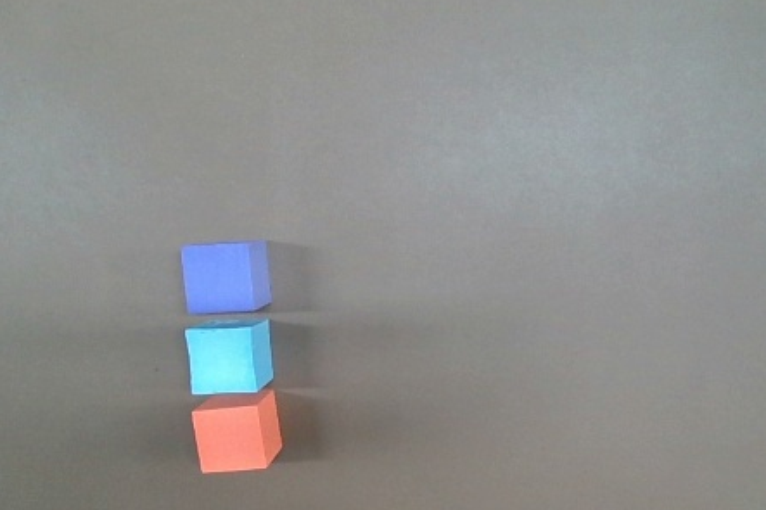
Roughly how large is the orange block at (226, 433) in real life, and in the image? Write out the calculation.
Actual size: about 7.6 cm
Edge pixels: (196, 437), (278, 427)
Size in pixels = sqrt((278 - 196)^2 + (437 - 427)^2) = 83 px
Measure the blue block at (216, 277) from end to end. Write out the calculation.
Actual size: about 7.5 cm
Edge pixels: (184, 280), (269, 274)
Size in pixels = sqrt((269 - 184)^2 + (280 - 274)^2) = 85 px
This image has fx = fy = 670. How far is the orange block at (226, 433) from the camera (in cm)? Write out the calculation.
Depth = focal length * actual size / size in pixels = 670 * 7.6 / 83 = 61.3 cm
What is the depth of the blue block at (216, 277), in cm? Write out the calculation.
Depth = focal length * actual size / size in pixels = 670 * 7.5 / 85 = 59.1 cm
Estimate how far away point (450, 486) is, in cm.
67.3
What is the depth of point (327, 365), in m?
0.655
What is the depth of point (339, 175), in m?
0.618
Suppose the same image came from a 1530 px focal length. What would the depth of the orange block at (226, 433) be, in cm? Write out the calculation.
Depth = focal length * actual size / size in pixels = 1530 * 7.6 / 83 = 140.1 cm
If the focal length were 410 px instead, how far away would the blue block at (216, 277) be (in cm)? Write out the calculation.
Depth = focal length * actual size / size in pixels = 410 * 7.5 / 85 = 36.2 cm
